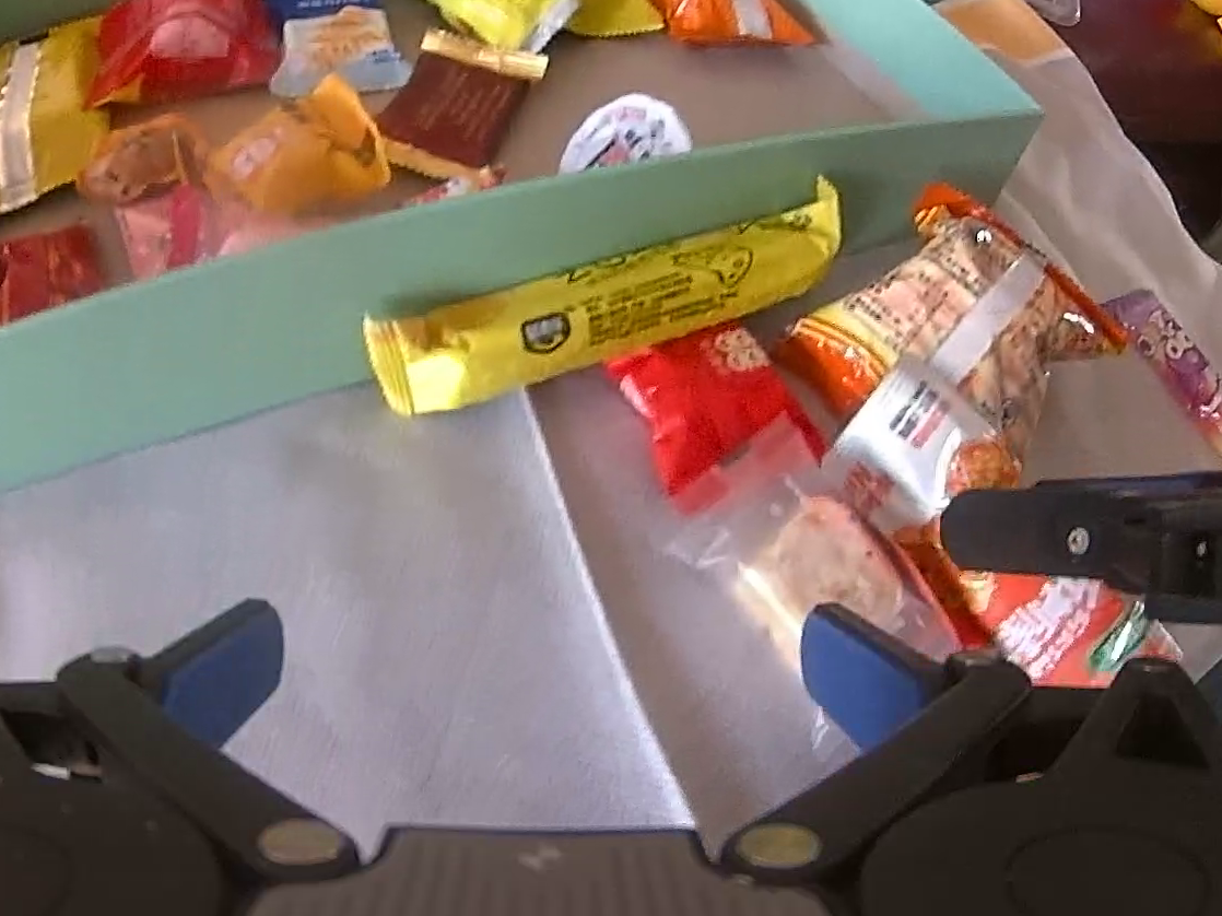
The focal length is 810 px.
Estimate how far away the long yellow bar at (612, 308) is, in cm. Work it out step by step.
Actual span ≈ 2.5 cm
Edge pixels: (598, 261), (627, 353)
Span in pixels = √((627 − 598)² + (353 − 261)²) = 96 px
Depth = focal length × actual span ÷ span in pixels = 810 × 2.5 ÷ 96 = 21.1 cm
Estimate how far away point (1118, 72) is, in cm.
65.8
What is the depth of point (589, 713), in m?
0.175
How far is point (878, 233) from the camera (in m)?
0.256
